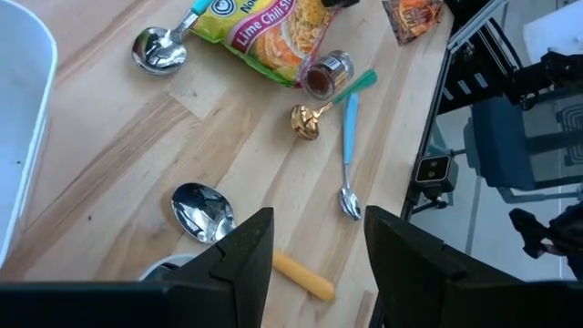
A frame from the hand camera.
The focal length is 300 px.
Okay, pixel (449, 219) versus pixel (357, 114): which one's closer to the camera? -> Pixel (357, 114).
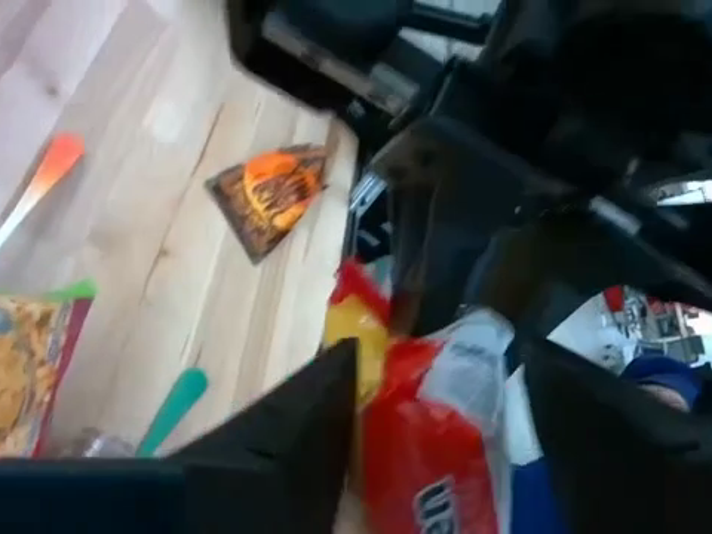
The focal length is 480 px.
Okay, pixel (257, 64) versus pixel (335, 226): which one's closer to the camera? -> Pixel (257, 64).
